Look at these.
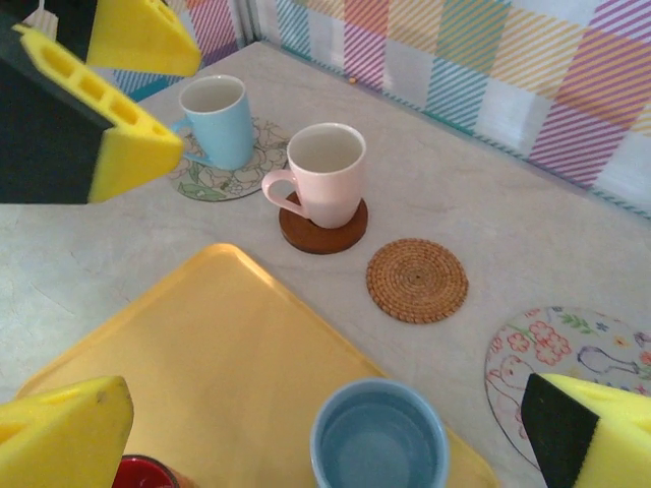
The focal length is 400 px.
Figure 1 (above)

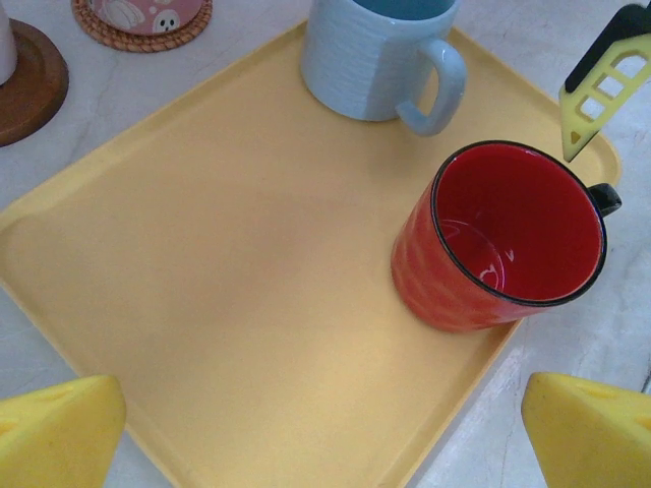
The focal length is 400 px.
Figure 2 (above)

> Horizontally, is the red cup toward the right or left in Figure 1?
left
